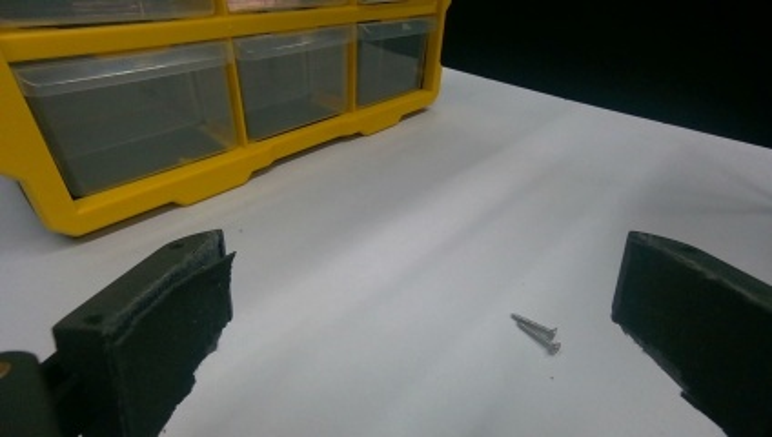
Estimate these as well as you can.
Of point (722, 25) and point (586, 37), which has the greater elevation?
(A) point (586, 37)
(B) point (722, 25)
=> (B)
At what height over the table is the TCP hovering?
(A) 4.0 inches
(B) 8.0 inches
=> (A)
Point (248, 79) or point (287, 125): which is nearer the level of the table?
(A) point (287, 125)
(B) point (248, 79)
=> (A)
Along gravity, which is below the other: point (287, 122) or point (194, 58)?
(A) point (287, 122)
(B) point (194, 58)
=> (A)
